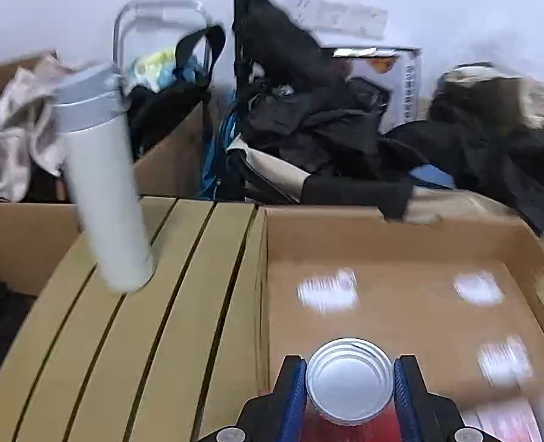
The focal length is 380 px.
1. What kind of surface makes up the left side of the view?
It is a tan surface made of slats with dark gaps between them.
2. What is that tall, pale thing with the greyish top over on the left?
It looks like a white bottle with a grey cap.
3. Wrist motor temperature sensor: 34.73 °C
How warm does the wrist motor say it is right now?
The wrist motor temperature reads 34.73 °C.
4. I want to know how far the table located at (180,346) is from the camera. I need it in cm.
Around 33.0 centimetres.
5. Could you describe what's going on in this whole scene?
A gripper with blue and black fingers is at the bottom of the view, with a round white object between them. Beyond it are a slatted tan surface with a pale bottle and an open brown box with whitish patches inside. Dark fabric items and other clutter are piled up in the background against a pale wall.
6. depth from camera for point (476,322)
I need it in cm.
Maybe 34.1 centimetres.
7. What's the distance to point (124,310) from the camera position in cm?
Maybe 36.4 centimetres.
